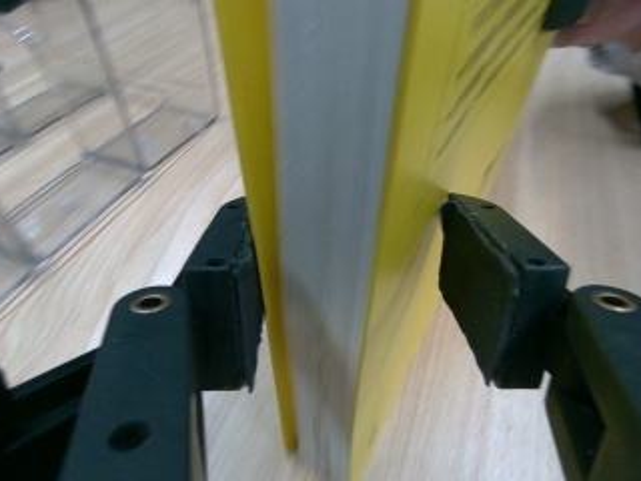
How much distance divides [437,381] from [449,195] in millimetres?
97

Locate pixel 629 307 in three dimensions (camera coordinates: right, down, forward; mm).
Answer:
(50, 11, 69)

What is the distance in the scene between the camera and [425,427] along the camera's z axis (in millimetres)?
161

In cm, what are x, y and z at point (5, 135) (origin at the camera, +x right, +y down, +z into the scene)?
(-21.1, -7.0, 29.3)

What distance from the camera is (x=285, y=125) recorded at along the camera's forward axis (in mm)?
65

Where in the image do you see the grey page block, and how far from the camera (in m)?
(335, 201), 0.069 m

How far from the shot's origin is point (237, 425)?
0.16 metres

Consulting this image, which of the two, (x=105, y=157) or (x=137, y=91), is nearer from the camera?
(x=105, y=157)

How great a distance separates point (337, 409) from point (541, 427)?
0.10 m

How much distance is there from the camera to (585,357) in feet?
0.21

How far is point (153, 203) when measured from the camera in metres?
0.25

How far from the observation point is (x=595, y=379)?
6.1 cm

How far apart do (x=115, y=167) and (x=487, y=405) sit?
0.800ft

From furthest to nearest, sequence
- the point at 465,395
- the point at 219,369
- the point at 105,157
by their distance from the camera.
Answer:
the point at 105,157, the point at 465,395, the point at 219,369

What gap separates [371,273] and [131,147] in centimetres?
25.6

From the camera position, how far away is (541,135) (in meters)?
0.30

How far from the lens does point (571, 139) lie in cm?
29.7

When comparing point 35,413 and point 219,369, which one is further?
point 219,369
